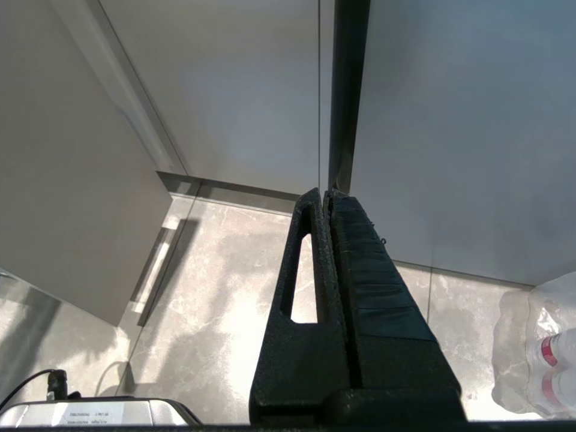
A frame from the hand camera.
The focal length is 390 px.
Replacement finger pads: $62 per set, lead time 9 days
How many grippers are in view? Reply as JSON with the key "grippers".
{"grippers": 1}
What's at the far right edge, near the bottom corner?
It's a clear plastic-wrapped pack of bottles.
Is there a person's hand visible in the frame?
No, there's no hand in view.
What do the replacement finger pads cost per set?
$62 per set
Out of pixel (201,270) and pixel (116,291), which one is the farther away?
pixel (201,270)
